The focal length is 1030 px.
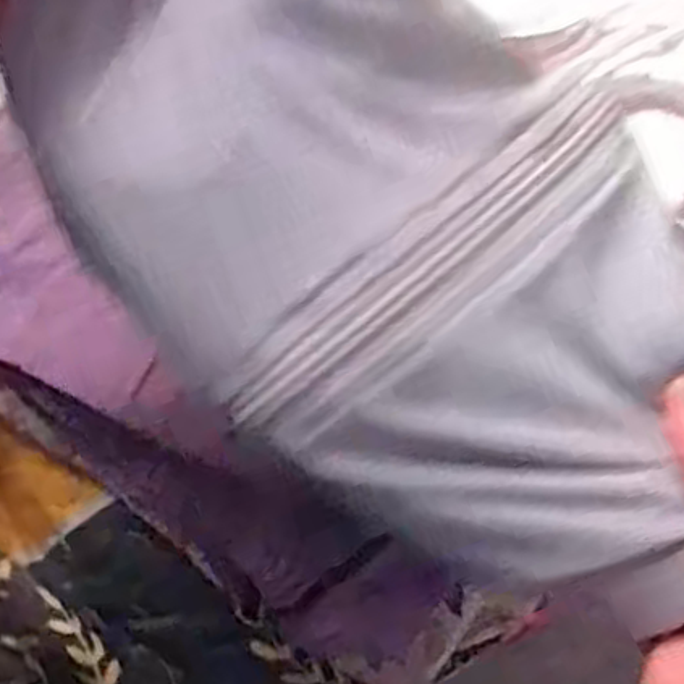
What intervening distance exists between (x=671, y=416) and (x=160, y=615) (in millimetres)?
257

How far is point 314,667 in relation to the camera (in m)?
0.463

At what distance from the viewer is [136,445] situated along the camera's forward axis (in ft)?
1.390

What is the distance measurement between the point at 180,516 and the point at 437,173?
20.1 cm

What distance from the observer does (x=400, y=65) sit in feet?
1.018

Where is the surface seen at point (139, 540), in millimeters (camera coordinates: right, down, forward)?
(-93, 91, 465)

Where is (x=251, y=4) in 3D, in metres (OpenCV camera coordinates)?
(-0.027, -0.099, 0.301)

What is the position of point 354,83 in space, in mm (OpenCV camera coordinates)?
(3, -76, 303)

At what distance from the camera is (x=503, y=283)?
0.304 meters

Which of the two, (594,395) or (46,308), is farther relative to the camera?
(46,308)

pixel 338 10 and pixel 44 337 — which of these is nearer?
pixel 338 10

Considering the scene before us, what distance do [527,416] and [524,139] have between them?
0.089 m

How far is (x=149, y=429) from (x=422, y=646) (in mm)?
149

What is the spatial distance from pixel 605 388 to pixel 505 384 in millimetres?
32

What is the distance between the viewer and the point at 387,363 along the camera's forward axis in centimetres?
29.4

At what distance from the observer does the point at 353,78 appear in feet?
0.996

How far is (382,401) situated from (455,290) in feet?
0.126

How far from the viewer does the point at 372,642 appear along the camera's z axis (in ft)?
1.468

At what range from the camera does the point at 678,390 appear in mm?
316

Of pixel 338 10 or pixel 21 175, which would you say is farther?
pixel 21 175

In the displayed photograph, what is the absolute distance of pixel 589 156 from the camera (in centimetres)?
34.6
